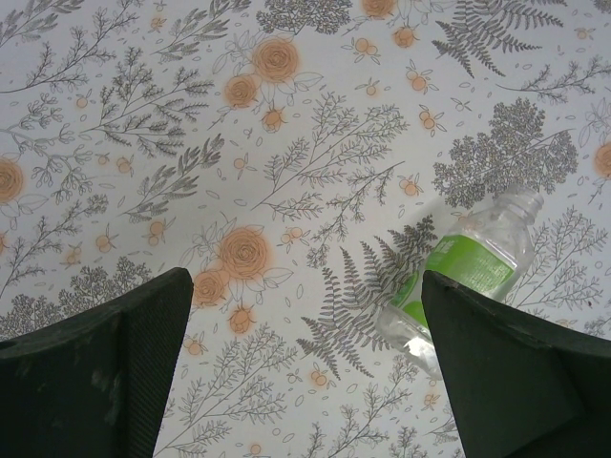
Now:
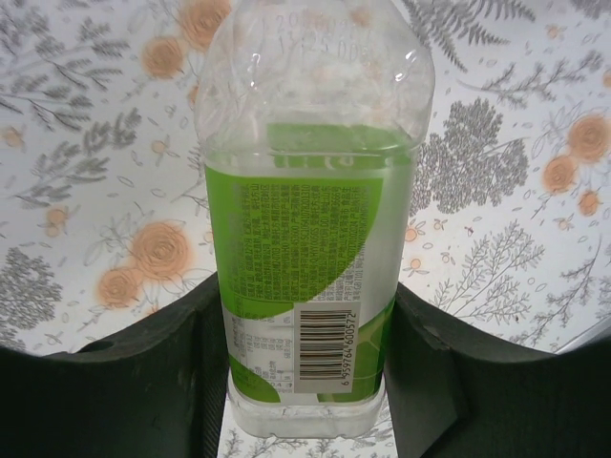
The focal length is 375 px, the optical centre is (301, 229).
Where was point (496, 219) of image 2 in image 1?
[553, 206]
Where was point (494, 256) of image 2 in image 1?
[555, 242]
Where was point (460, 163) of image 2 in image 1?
[509, 157]
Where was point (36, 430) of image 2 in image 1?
on the gripper
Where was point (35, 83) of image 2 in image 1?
[141, 121]
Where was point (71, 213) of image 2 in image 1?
[168, 224]
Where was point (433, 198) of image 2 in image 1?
[488, 191]
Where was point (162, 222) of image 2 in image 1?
[244, 228]
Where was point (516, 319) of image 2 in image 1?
[588, 304]
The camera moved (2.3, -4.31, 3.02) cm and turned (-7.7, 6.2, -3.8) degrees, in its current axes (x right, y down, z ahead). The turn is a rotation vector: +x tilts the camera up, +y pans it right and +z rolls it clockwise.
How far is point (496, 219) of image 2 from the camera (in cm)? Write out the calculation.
Match in image 1: (553, 206)
Lens distortion: small
Without the rotation = (553, 206) rotated by (7.7, -6.2, 3.8) degrees = (503, 173)
Parallax in y = 173 − 219 = -46 px
Pixels from centre = 173 − 229 = -56 px
Depth = (focal length × move down − pixels from centre × move ahead) / parallax = (375 × (-4.31) − (-56) × 3.02) / (-46) = (-1616.25 − (-169.12)) / (-46) = -1447.13 / (-46) = 31.5 cm
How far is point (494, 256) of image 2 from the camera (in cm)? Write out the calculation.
Match in image 1: (555, 242)
Lens distortion: small
Without the rotation = (555, 242) rotated by (7.7, -6.2, 3.8) degrees = (500, 207)
Parallax in y = 207 − 256 = -49 px
Pixels from centre = 207 − 229 = -22 px
Depth = (focal length × move down − pixels from centre × move ahead) / parallax = (375 × (-4.31) − (-22) × 3.02) / (-49) = (-1616.25 − (-66.44)) / (-49) = -1549.81 / (-49) = 31.6 cm
